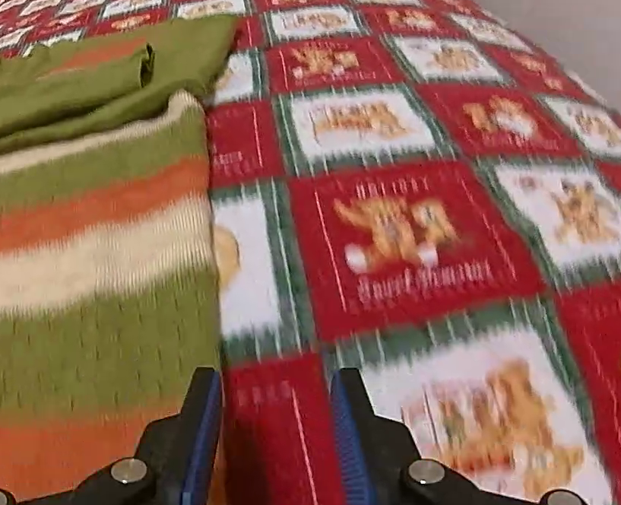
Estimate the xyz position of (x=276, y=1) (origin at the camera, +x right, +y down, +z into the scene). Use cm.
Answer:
(-3.0, -25.3, 42.7)

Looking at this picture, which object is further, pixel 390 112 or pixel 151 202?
pixel 390 112

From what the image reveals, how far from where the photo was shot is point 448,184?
0.697ft

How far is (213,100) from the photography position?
0.28 m

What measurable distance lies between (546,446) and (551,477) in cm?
1.0

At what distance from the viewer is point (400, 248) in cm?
18.4

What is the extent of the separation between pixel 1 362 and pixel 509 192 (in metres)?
0.23

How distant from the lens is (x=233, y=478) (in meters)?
0.12

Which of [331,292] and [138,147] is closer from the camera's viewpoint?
[331,292]

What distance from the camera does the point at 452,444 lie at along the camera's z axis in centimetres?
12.8

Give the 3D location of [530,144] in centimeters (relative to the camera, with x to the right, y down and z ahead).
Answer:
(12.5, -6.1, 24.0)

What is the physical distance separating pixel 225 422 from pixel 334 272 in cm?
7.0

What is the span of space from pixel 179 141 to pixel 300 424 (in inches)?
6.45

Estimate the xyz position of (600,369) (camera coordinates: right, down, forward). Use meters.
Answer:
(0.104, 0.040, 0.141)

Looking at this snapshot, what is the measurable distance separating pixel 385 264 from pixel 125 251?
103 mm

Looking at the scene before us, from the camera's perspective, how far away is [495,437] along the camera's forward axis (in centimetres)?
12.8

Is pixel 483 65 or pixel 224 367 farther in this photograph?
pixel 483 65

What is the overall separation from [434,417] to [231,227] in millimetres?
112

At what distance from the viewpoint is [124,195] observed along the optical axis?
0.21m

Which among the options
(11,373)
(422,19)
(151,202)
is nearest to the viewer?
(11,373)

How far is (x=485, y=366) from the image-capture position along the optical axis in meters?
0.15

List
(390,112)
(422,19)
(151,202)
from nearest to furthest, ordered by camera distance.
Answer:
(151,202) → (390,112) → (422,19)

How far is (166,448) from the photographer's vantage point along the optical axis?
87mm
